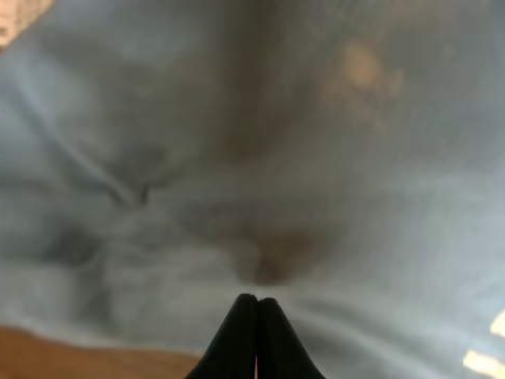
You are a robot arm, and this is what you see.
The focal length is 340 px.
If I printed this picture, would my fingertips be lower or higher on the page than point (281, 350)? Higher.
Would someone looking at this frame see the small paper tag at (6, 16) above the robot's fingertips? Yes.
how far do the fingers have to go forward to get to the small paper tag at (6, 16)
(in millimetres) 27 mm.
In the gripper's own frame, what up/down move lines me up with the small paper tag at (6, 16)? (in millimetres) Up: 74 mm.
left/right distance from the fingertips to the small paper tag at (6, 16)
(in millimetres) Left: 64 mm.
